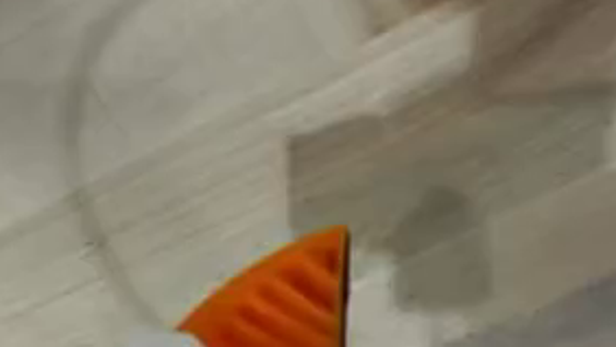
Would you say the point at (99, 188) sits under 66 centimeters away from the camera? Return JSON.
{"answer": true}

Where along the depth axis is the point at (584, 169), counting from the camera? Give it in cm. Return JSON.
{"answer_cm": 35.0}

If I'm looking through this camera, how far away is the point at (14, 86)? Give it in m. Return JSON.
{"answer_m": 0.391}

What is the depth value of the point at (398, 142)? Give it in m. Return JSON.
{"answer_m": 0.360}

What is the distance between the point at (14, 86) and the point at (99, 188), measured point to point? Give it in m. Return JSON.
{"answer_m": 0.061}

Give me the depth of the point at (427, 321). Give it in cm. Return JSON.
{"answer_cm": 36.6}

